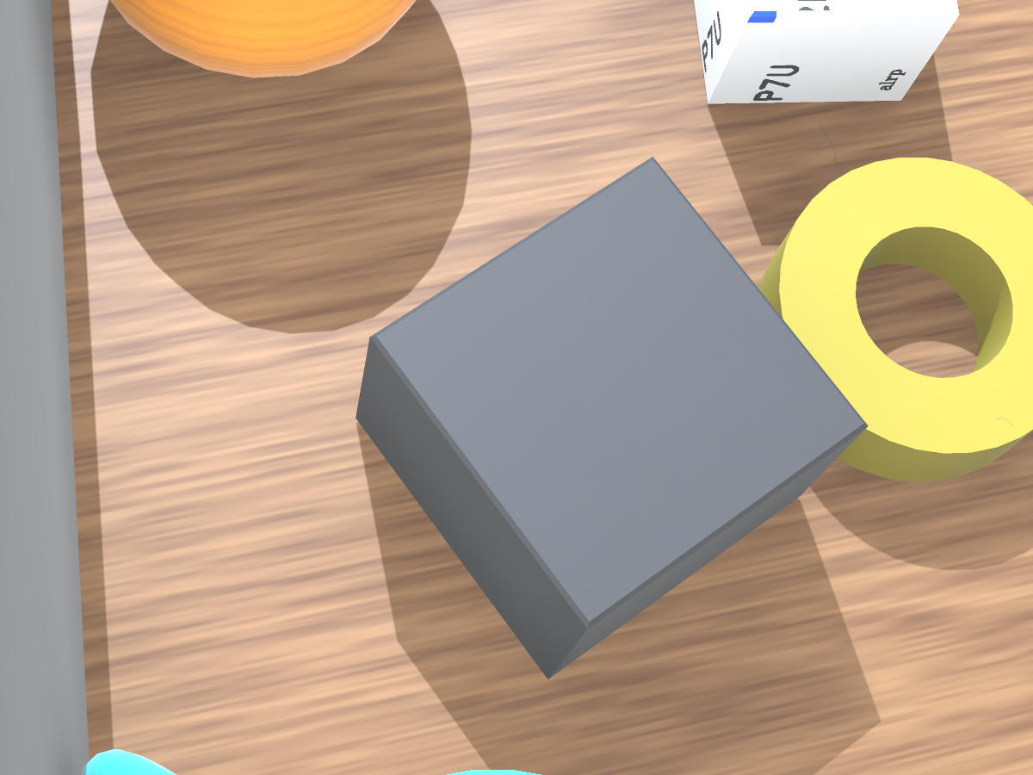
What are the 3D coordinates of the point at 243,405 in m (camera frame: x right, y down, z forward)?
(-0.053, 0.003, 0.370)

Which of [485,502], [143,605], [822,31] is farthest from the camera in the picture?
[822,31]

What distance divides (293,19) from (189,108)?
0.05 meters

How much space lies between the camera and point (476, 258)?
15.23 inches

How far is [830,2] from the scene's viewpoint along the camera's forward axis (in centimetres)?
37.4

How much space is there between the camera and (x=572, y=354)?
0.33 m

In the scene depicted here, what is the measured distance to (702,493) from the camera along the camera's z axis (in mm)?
328

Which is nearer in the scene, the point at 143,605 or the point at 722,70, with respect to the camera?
the point at 143,605

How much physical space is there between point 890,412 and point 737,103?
0.08m

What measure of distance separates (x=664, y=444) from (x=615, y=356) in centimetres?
1.8

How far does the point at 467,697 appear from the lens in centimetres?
35.7

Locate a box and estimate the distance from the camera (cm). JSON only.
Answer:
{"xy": [600, 413], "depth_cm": 33.0}

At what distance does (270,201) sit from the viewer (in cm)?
38.5

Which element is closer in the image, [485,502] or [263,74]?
[485,502]

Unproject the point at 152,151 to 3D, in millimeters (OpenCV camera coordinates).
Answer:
(-73, -47, 385)

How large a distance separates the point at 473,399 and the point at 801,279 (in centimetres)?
8.1

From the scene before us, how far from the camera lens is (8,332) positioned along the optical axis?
249mm

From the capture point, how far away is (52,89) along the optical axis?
1.236 ft
